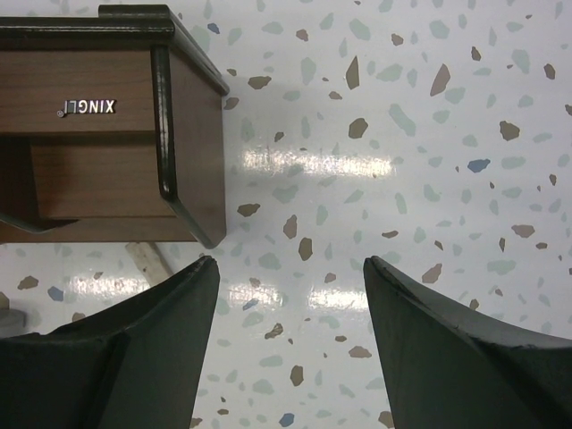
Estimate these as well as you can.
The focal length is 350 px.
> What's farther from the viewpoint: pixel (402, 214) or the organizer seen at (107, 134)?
pixel (402, 214)
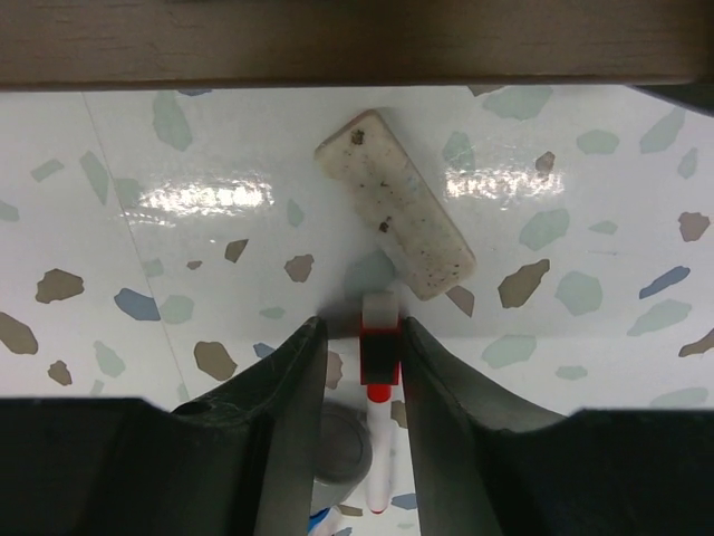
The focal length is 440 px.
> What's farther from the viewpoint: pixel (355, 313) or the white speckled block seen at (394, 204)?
pixel (355, 313)
